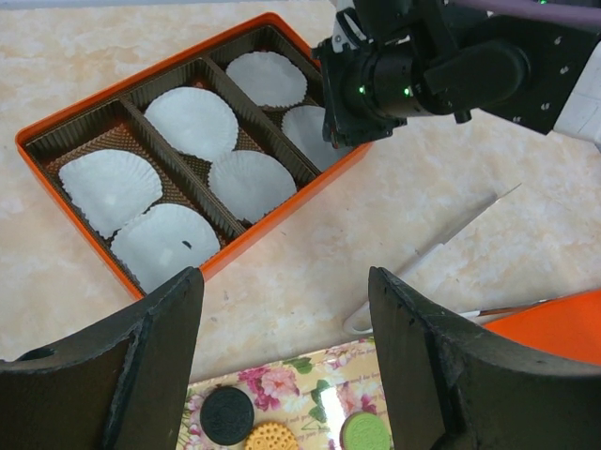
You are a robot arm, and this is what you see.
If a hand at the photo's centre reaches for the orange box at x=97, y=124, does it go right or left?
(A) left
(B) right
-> (A)
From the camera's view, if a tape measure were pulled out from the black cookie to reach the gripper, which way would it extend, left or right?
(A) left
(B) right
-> (B)
